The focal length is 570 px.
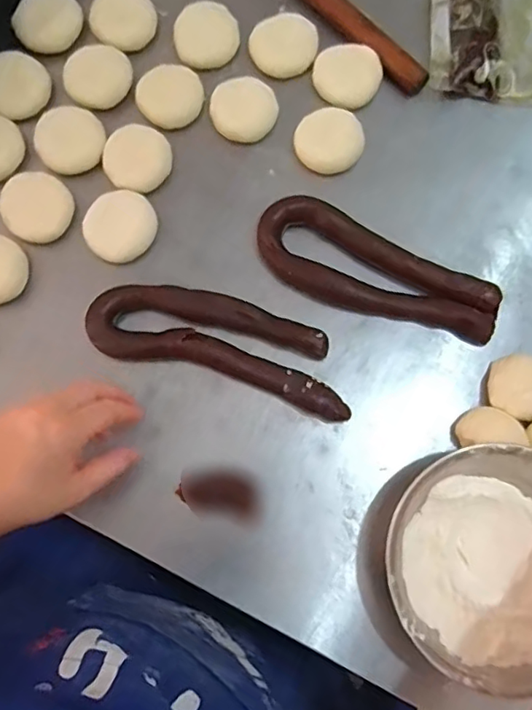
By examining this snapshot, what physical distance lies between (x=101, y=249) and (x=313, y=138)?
9.38 inches

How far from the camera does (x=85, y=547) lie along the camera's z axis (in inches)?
20.76

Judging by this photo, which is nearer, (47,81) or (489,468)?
(489,468)

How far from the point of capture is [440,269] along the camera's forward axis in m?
0.544

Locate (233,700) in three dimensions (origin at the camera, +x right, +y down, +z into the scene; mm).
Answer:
(-24, 253, 418)

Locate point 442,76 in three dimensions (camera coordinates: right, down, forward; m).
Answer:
(0.182, -0.286, 0.584)

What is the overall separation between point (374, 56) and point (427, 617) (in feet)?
1.754

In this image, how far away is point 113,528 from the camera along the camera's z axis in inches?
20.77

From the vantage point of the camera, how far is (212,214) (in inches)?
22.23

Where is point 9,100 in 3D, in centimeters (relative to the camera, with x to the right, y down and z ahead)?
(-25.9, -25.6, 57.3)

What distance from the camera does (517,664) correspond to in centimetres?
45.5

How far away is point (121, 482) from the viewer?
0.540m

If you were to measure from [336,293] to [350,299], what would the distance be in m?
0.015

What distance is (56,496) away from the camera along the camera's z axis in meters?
0.416

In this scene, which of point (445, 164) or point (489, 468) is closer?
point (489, 468)

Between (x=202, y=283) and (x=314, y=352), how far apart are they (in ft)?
0.427

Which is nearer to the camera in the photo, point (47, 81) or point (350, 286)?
point (350, 286)

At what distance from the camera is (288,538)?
0.517m

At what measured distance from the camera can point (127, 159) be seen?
557 mm

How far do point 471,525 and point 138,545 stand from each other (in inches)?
11.80

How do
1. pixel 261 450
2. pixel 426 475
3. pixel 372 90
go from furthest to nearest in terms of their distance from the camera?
pixel 372 90
pixel 261 450
pixel 426 475

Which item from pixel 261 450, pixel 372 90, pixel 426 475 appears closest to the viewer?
pixel 426 475

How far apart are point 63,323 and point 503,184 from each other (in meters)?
0.466
